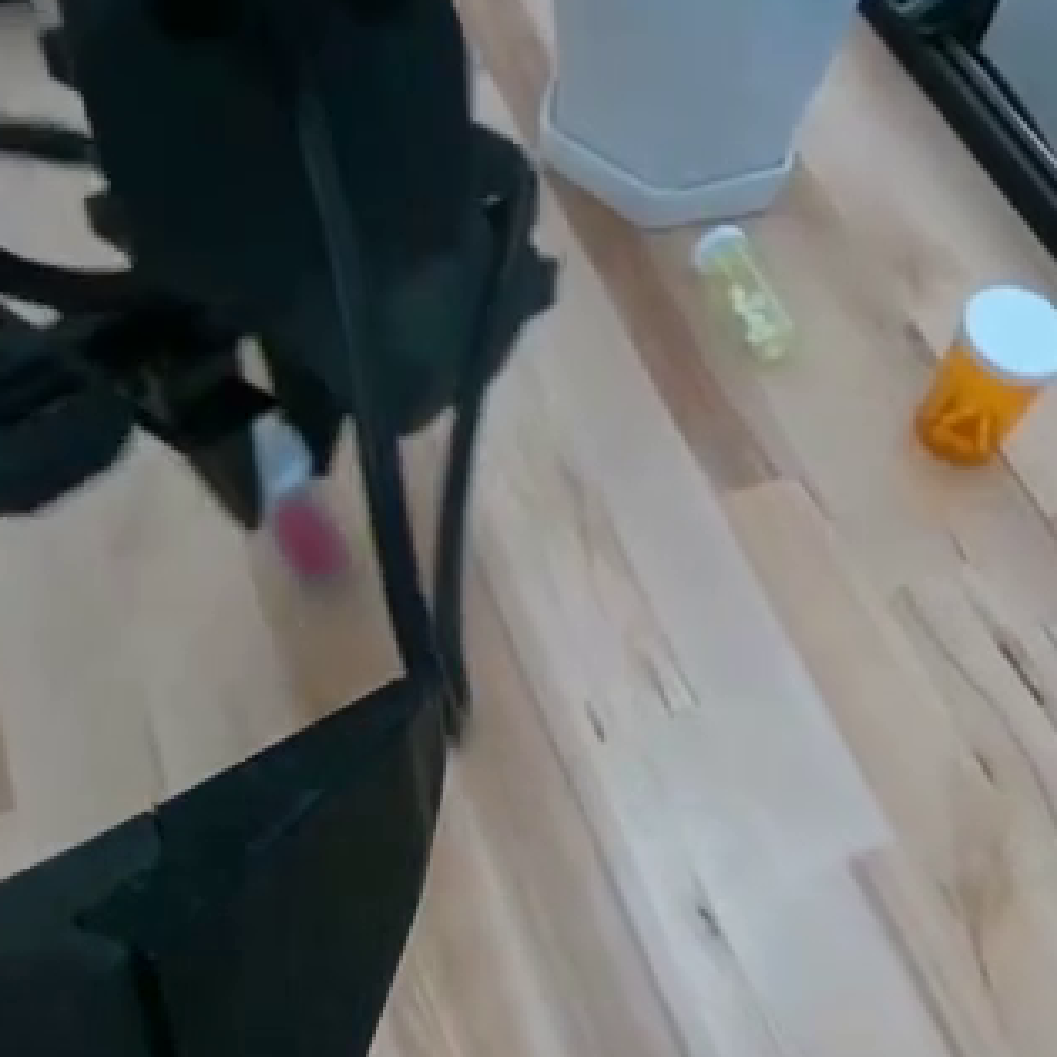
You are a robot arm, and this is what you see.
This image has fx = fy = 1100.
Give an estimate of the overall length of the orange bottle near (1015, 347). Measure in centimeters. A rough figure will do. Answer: 8 centimeters
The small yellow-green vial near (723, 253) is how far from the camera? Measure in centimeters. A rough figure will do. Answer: 49 centimeters
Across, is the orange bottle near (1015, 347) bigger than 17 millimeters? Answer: Yes
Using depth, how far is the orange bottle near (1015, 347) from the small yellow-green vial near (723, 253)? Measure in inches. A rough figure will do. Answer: 5 inches
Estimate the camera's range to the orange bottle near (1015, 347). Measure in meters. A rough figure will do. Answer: 0.42 meters
